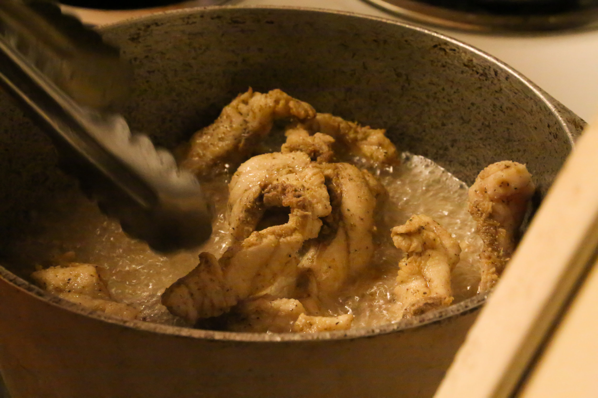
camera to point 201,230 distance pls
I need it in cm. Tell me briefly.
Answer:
It's 28.5 cm away.
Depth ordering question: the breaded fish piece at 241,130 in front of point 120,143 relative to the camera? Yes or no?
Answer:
No
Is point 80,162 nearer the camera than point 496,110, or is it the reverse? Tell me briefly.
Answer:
It looks like point 80,162 is nearer.
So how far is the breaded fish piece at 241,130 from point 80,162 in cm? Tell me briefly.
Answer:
It comes to 12.9 cm.
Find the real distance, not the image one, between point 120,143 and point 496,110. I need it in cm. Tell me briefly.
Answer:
Around 18.1 cm.
